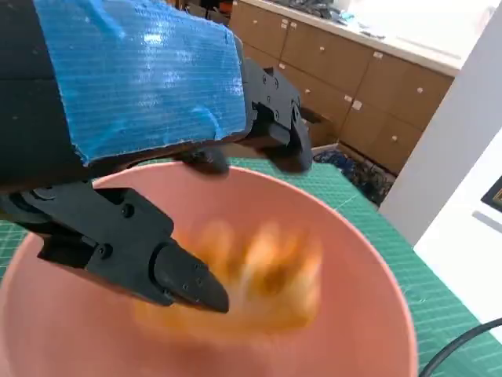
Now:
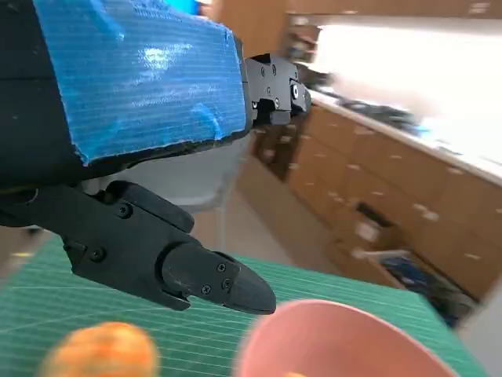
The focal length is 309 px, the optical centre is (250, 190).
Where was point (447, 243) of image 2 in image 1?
[372, 129]
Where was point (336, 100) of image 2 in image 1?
out of view
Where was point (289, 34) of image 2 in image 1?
out of view
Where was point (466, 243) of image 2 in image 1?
[388, 127]
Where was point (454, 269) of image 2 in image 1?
[378, 152]
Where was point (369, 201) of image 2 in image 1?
[300, 100]
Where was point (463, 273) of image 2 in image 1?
[385, 155]
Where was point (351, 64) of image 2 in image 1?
out of view
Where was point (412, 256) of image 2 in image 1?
[342, 147]
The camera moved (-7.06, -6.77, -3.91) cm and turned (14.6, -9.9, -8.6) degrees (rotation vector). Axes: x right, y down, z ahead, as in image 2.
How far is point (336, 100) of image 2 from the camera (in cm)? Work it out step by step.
In image 1: out of view, so can't triangulate
Estimated depth ≈ 253.8 cm
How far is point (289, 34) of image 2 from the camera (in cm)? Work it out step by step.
In image 1: out of view, so can't triangulate
Estimated depth ≈ 333.8 cm
